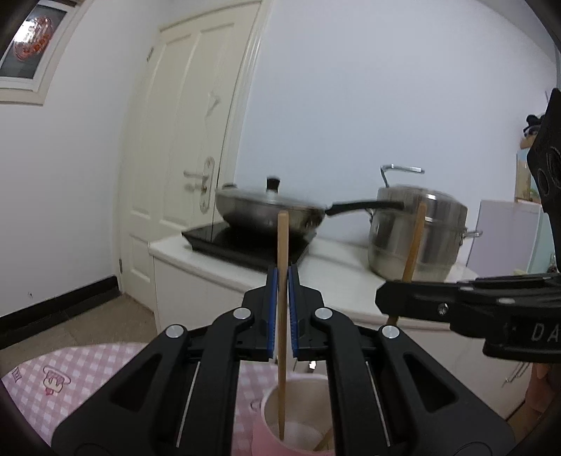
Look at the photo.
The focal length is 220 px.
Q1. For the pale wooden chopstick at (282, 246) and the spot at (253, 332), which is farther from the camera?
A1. I'd go with the pale wooden chopstick at (282, 246).

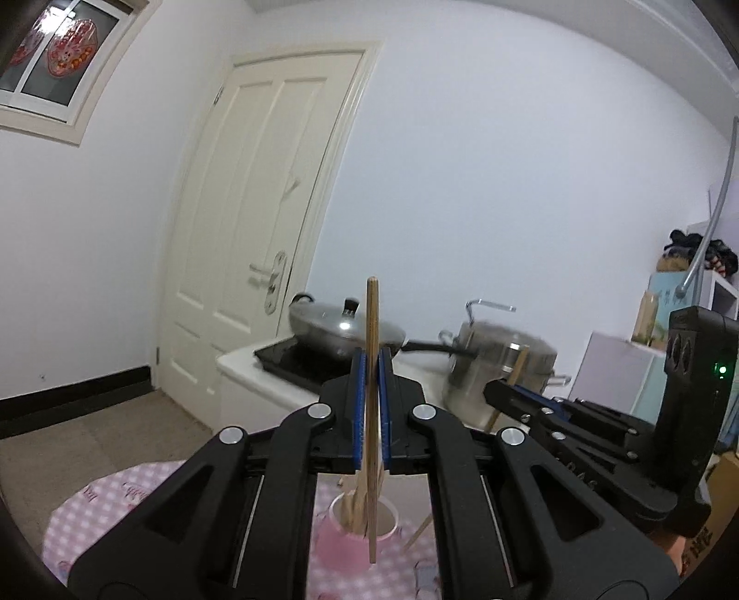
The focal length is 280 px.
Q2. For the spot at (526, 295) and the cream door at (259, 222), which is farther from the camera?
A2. I'd go with the cream door at (259, 222).

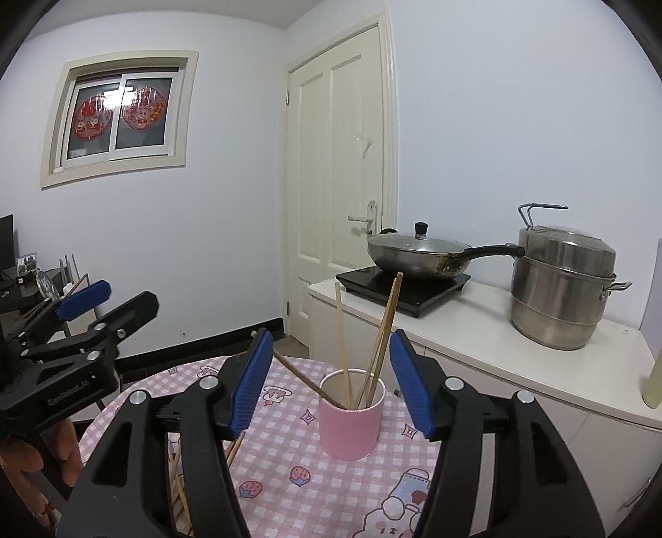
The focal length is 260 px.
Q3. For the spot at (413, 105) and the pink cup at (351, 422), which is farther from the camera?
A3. I'd go with the spot at (413, 105).

